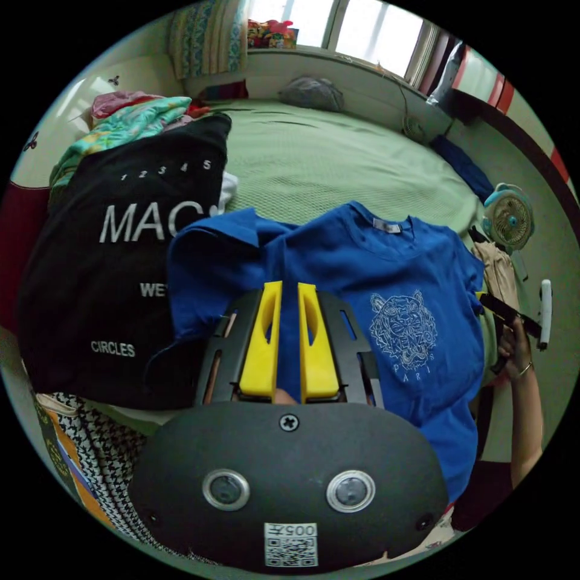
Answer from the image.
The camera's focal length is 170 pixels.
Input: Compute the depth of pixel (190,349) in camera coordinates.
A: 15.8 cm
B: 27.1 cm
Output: A
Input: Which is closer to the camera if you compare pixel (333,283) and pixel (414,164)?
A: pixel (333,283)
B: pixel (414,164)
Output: A
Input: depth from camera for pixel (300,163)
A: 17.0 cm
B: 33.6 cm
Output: B
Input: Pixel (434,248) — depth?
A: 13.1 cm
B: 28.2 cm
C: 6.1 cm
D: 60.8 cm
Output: B
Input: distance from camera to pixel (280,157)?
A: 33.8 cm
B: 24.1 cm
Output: A
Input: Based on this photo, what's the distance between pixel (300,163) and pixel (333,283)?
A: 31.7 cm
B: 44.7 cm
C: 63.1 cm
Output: A
